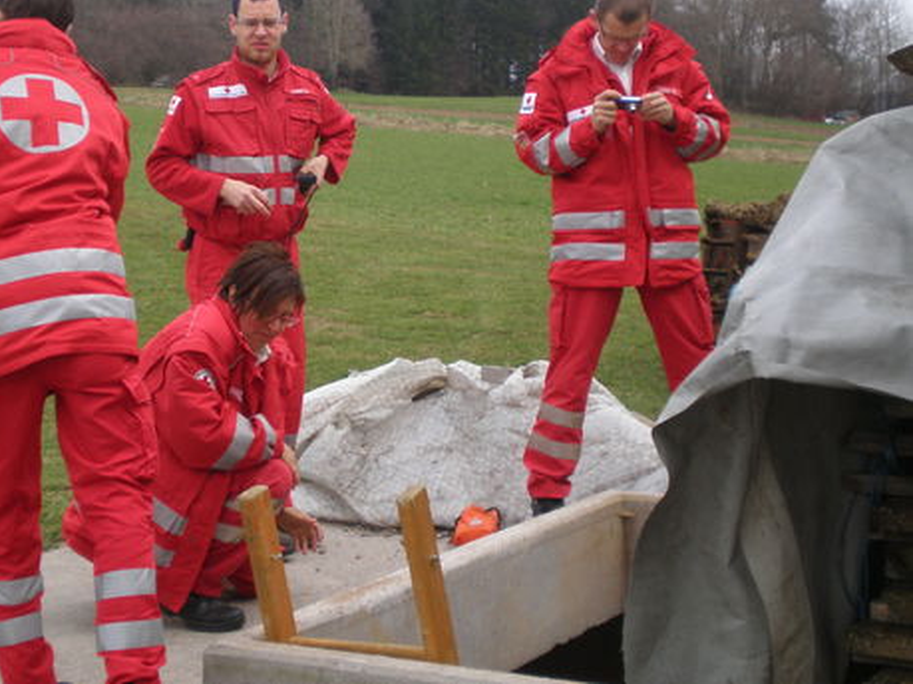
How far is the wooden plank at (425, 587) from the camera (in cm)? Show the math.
Endpoints: (411, 489), (442, 663)
Physical size ~ 35.4 cm
Size in pixels = sqrt((442 - 411)**2 + (663 - 489)**2) = 177 px
Focal length ~ 1440 px
Distance from the camera = focal length * physical size / size in pixels = 1440 * 35.4 / 177 = 288.0 cm
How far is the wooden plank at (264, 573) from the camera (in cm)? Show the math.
Endpoints: (252, 487), (282, 643)
Physical size ~ 31.4 cm
Size in pixels = sqrt((282 - 252)**2 + (643 - 487)**2) = 159 px
Distance from the camera = focal length * physical size / size in pixels = 1440 * 31.4 / 159 = 284.4 cm
